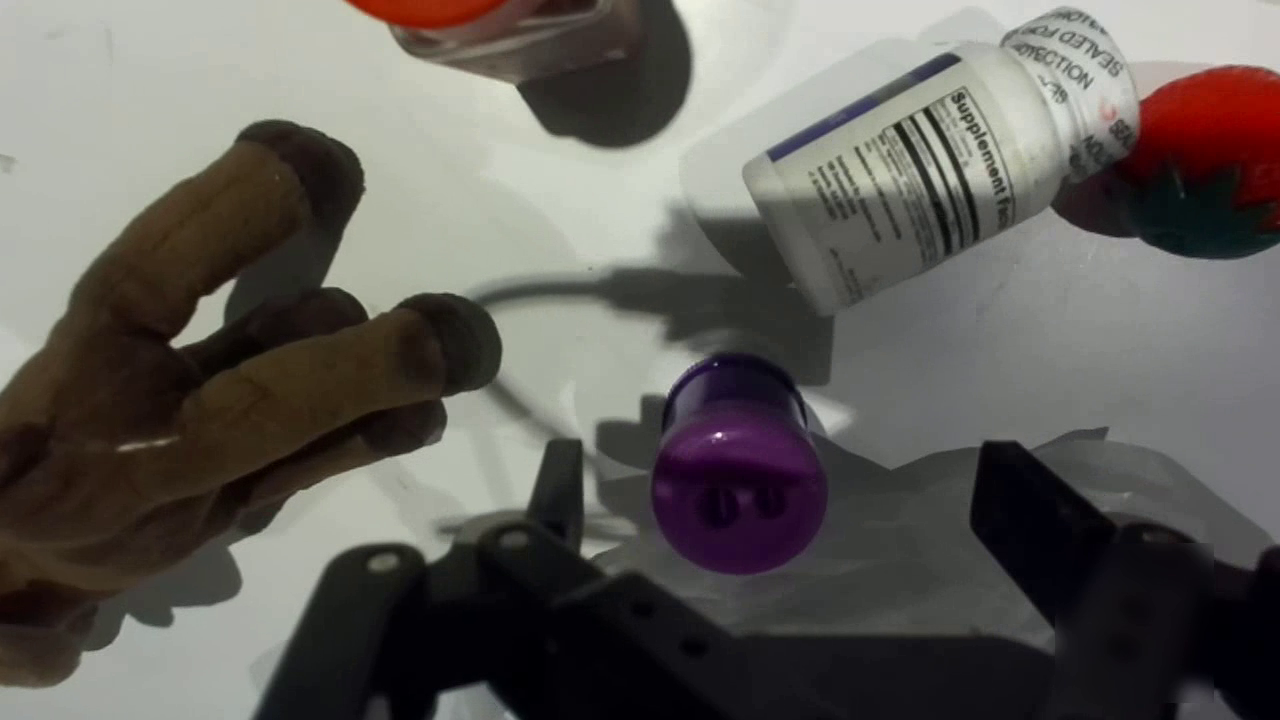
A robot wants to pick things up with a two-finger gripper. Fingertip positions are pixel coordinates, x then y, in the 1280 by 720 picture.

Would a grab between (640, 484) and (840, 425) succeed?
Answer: Yes

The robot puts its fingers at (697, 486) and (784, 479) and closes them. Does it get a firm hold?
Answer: No

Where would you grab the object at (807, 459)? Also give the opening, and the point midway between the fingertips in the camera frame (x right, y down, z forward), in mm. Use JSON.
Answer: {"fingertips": [[622, 456], [854, 449]], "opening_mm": 66, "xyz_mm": [26, 25, 209]}

